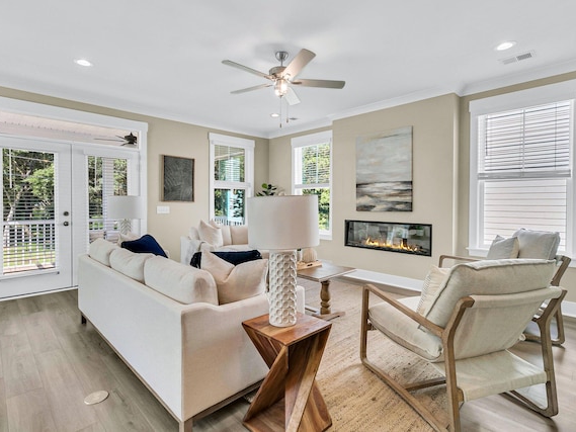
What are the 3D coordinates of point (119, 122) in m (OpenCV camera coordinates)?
(-2.49, -1.38, 4.51)

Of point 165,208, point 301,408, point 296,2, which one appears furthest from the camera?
point 165,208

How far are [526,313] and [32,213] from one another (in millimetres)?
5051

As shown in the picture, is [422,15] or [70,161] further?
[70,161]

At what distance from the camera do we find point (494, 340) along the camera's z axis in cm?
178

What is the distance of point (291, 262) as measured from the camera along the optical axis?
1.63 metres

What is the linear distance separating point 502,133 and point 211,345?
411 centimetres

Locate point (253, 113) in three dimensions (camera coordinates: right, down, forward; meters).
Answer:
(-0.58, -1.69, 5.14)

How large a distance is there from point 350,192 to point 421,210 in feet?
3.79

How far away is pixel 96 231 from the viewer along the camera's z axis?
4393 mm

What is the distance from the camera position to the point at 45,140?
3.91 meters

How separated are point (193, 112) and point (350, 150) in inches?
104

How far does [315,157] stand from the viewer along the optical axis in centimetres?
591

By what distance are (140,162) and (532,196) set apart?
5.26 m

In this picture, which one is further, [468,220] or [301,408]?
[468,220]

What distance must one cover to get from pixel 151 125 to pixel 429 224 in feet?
14.5

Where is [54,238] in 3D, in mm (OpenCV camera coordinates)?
(-3112, 296, 4025)

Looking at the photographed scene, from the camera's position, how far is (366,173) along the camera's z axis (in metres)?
4.85

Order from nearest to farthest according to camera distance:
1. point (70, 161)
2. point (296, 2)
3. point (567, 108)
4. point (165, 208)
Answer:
point (296, 2) → point (567, 108) → point (70, 161) → point (165, 208)

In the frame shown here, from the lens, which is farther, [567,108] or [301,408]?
[567,108]

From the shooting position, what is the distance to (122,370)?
2211mm

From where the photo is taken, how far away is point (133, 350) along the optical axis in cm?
199

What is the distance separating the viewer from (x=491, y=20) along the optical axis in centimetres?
258
